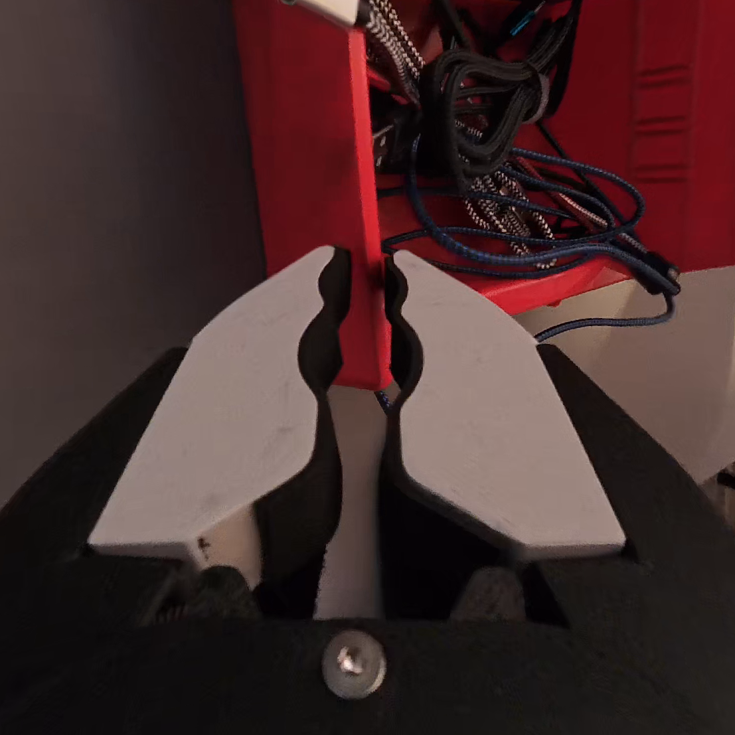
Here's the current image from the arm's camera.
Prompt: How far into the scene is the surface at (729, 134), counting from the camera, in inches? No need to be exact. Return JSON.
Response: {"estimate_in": 9}

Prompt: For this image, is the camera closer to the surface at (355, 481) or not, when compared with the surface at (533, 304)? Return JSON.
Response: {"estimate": false}

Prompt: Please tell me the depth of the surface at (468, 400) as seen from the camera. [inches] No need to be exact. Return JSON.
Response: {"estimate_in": 3}

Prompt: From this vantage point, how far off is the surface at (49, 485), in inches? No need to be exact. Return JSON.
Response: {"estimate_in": 3}

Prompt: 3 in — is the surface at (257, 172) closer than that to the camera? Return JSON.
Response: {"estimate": false}

